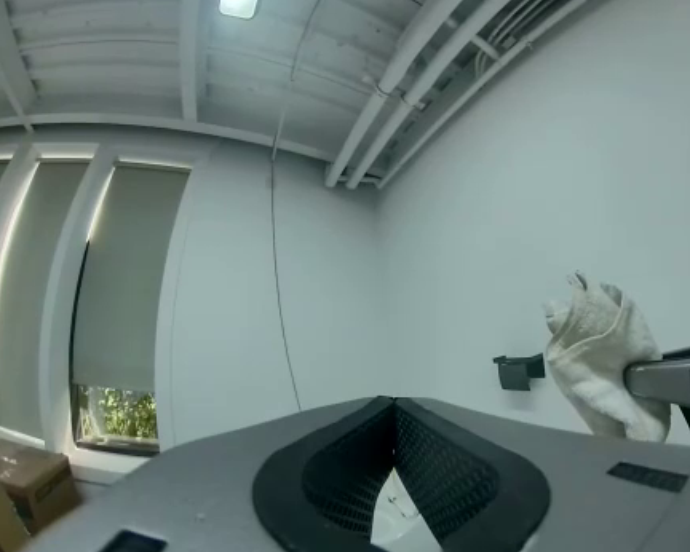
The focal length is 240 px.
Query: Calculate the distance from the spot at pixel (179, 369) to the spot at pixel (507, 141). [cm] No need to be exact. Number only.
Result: 230
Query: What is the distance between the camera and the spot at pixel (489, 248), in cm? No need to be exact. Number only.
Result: 104
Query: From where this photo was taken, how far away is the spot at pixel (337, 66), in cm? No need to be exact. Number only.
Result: 137
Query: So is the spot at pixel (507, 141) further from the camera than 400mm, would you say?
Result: Yep
